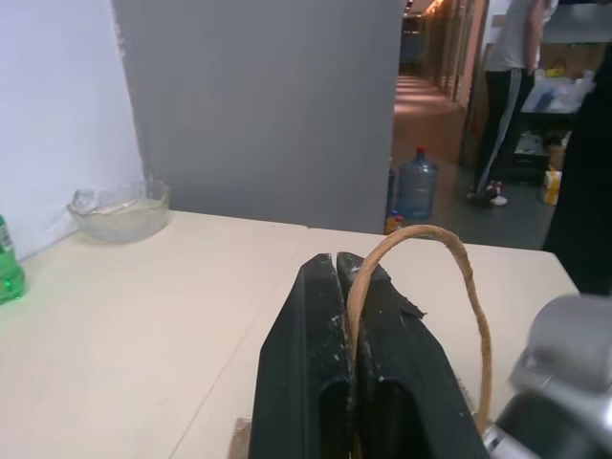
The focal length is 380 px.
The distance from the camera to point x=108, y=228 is 603 millimeters.
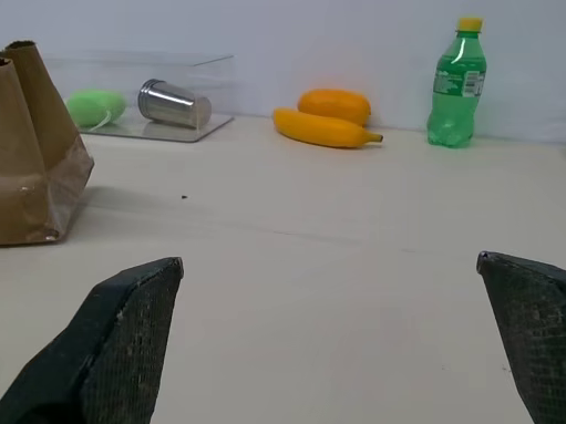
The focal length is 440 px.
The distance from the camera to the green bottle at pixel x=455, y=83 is 562 millimeters.
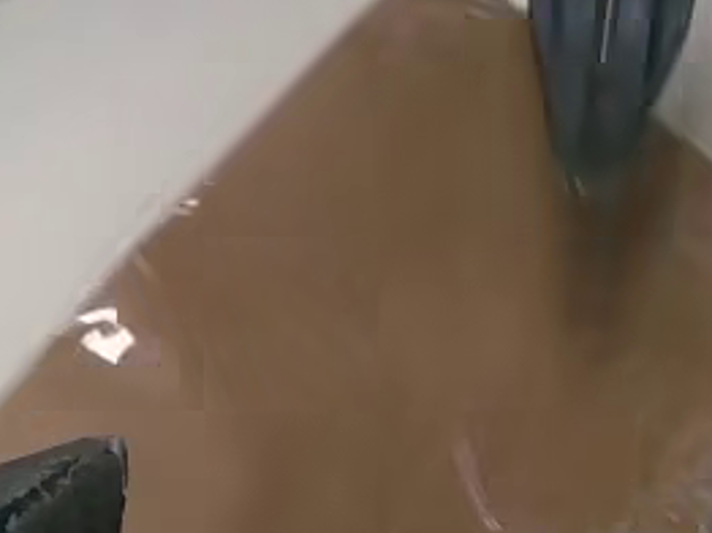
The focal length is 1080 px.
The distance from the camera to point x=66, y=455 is 96 millimeters.
